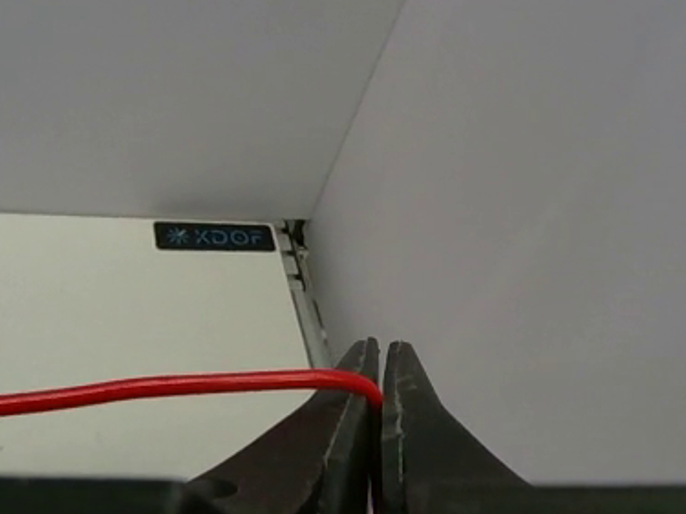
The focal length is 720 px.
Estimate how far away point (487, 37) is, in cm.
46.9
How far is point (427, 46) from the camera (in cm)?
53.4
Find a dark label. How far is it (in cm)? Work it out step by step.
Position in the image: (174, 236)
Endpoints: (156, 235), (273, 238)
Size in the image = √((273 - 156)² + (238 - 235)²) = 117 px
Real size ≈ 10.8 cm
Depth = focal length × real size / size in the image = 720 × 10.8 / 117 = 66.5 cm
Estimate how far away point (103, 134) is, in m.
0.576
